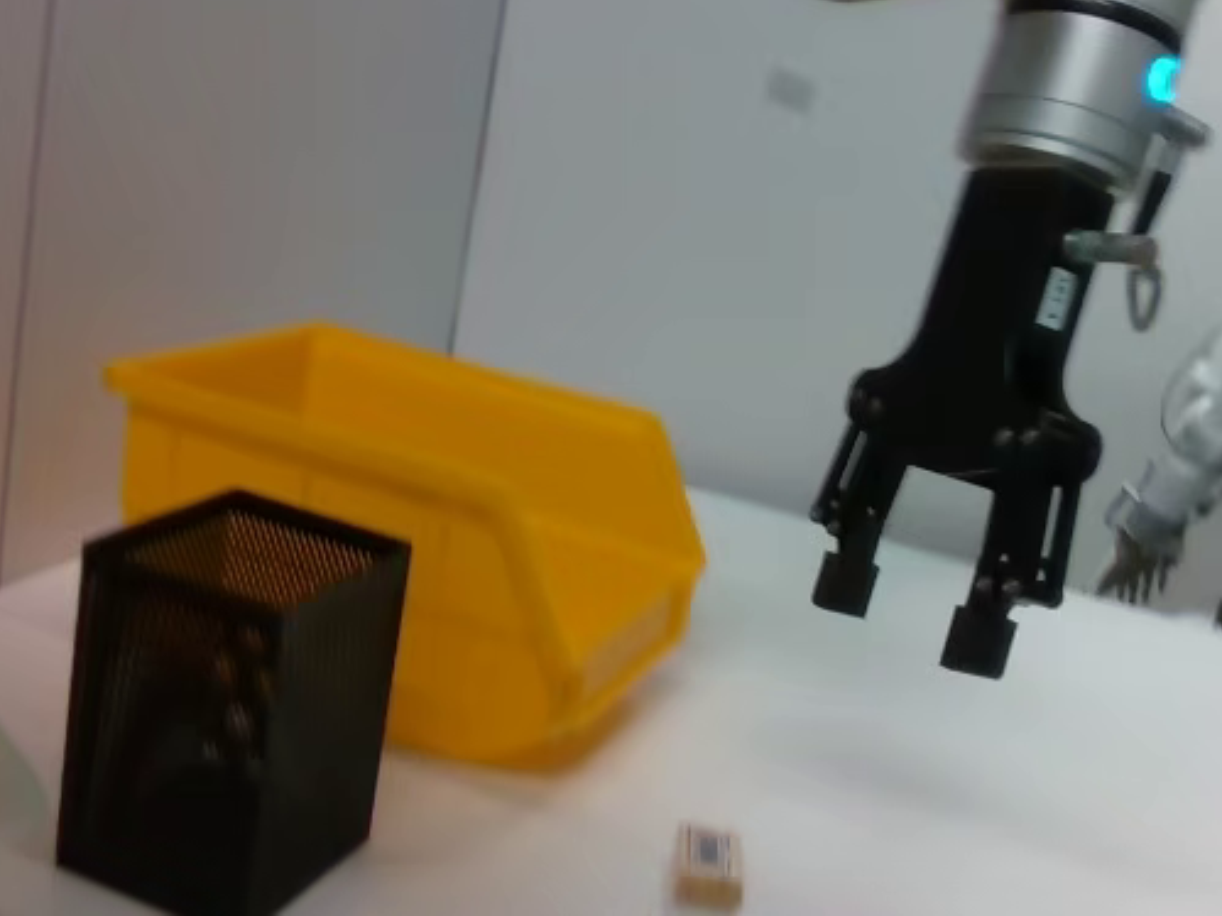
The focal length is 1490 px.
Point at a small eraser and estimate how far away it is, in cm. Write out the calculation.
Pixel: (708, 865)
Edge pixels: (674, 864), (740, 870)
Span in the image = sqrt((740 - 674)^2 + (870 - 864)^2) = 66 px
Actual span: about 2.2 cm
Depth = focal length * actual span / span in the image = 1490 * 2.2 / 66 = 49.7 cm
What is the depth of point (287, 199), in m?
0.784
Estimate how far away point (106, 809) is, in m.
0.454
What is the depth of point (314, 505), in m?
0.567
